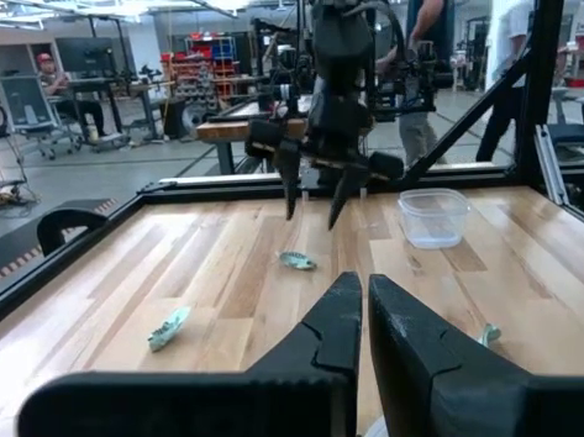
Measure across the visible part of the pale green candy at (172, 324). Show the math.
True size ≈ 5.7 cm
Edges: (149, 348), (189, 309)
Size in the image = √((189 - 149)² + (348 - 309)²) = 56 px
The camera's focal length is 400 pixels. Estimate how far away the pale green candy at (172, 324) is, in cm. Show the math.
Distance from the camera = focal length × true size / size in the image = 400 × 5.7 / 56 = 40.7 cm
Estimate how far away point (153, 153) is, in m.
4.246
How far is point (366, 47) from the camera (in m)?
0.414
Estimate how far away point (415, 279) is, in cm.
45.9
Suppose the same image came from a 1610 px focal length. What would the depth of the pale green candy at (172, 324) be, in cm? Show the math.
Distance from the camera = focal length × true size / size in the image = 1610 × 5.7 / 56 = 163.9 cm
